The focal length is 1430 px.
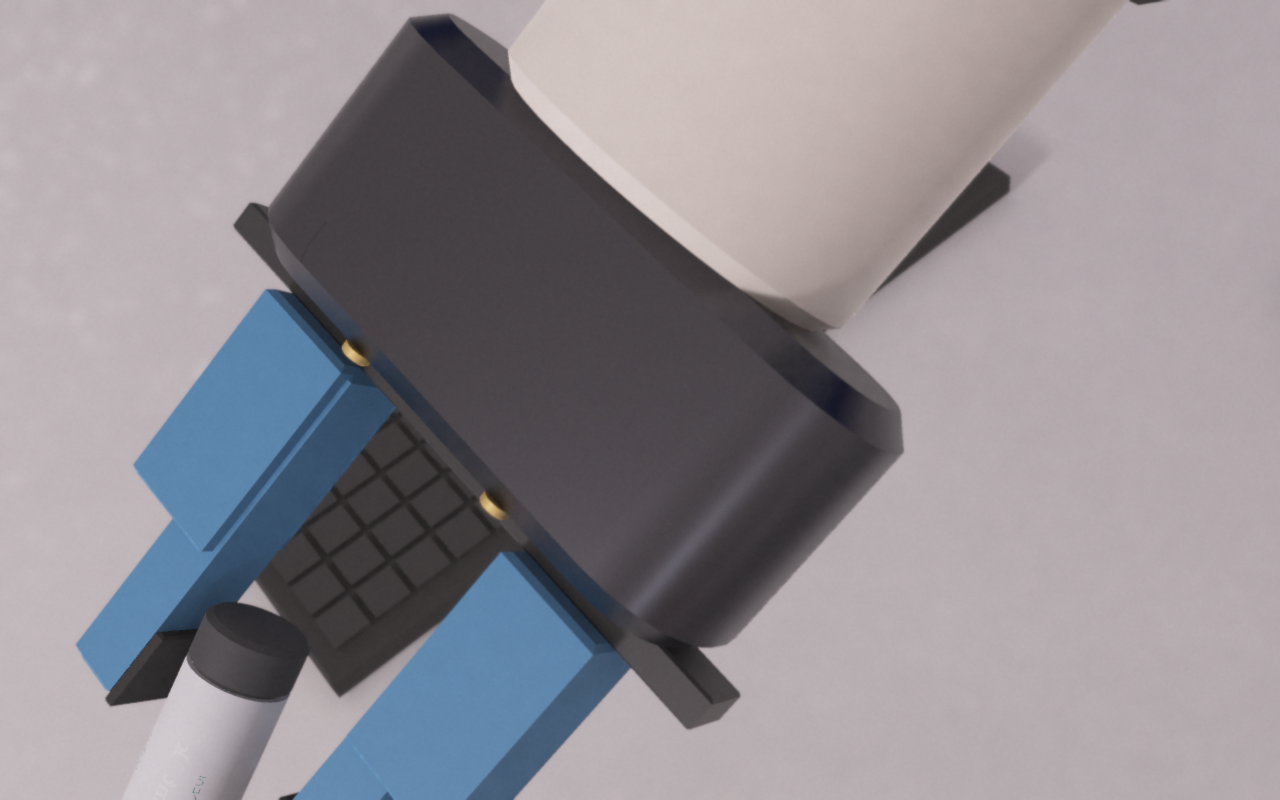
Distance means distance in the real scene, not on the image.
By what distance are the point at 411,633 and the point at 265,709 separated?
1.034 ft

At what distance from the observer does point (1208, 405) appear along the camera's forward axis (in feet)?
1.838

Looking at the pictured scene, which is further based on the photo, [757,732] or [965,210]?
[965,210]

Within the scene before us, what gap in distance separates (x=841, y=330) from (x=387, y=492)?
0.661ft

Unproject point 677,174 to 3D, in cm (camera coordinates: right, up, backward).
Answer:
(0.5, 2.9, -18.5)

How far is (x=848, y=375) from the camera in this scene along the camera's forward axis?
7.83 inches

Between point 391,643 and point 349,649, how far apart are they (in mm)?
16

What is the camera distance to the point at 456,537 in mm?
561

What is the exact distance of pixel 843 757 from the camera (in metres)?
0.503

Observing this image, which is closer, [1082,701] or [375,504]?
[1082,701]

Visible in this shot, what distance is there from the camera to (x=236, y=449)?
23.4 cm

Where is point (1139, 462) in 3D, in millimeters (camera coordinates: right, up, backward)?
(192, -24, -551)

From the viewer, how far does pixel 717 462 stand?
19.0cm

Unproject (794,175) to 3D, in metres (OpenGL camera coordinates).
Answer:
(0.020, 0.029, -0.185)

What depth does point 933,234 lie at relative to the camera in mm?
617

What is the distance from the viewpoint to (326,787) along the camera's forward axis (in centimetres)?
22.5

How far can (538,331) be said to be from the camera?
7.93 inches

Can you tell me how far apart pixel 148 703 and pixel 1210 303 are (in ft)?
1.492

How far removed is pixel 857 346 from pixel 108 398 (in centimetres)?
33.9

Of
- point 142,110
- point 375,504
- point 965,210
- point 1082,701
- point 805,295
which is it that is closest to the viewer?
point 805,295

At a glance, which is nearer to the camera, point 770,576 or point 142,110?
point 770,576

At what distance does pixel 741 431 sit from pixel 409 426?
42.2 cm

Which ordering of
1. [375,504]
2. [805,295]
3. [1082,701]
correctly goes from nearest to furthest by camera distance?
[805,295], [1082,701], [375,504]
